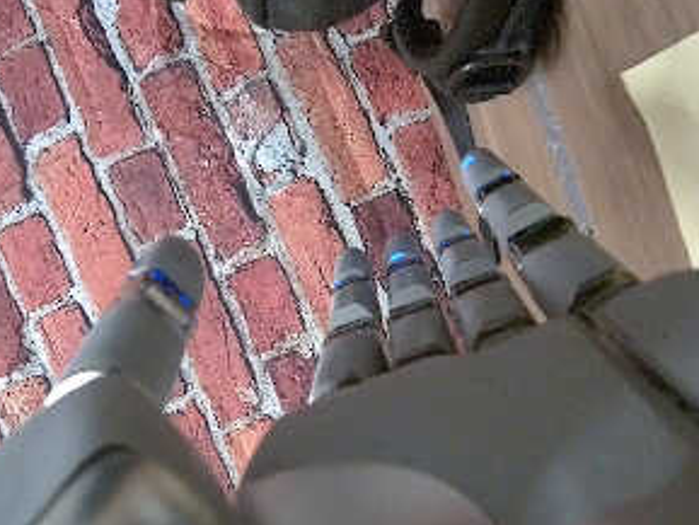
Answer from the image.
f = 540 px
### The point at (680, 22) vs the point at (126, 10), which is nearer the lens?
Looks like the point at (680, 22).

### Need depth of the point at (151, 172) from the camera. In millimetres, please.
549 mm.

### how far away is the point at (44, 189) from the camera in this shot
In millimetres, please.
553 mm, roughly.

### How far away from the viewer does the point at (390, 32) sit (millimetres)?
Its depth is about 318 mm.

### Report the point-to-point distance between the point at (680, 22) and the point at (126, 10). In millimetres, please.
It's about 538 mm.

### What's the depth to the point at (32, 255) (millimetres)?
Looks like 558 mm.

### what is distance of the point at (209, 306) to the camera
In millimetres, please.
Depth: 558 mm.

